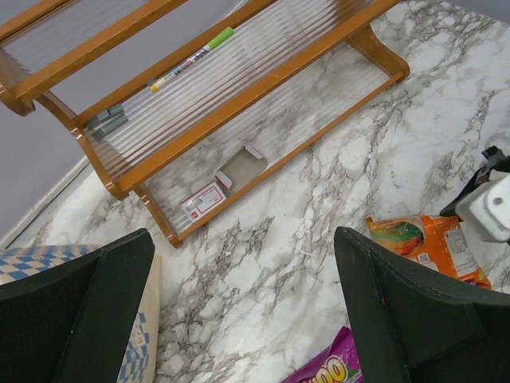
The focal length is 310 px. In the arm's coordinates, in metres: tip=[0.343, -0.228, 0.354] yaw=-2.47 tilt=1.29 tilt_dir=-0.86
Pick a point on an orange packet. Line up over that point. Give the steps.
Orange packet: at (431, 241)
Going straight down, the gripper lands at: (282, 299)
Gap right in the image: about 0.193 m
Gap up in the image: about 0.058 m
Image right, in the arm's axes = (cos(yaw), sin(yaw)) = (cos(-2.47), sin(-2.47)) = (-0.783, -0.622)
Image up, in the arm's axes = (-sin(yaw), cos(yaw)) = (0.622, -0.783)
Move = gap right * image right + gap up * image up = 0.193 * (-0.783, -0.622) + 0.058 * (0.622, -0.783) = (-0.115, -0.165) m
Target = tip + move = (0.343, -0.228) + (-0.115, -0.165) = (0.228, -0.393) m
Length of the move = sqrt((-0.115)^2 + (-0.165)^2) = 0.201 m
Lined up before moving (within 0.02 m)? 0.201 >= 0.02, so no
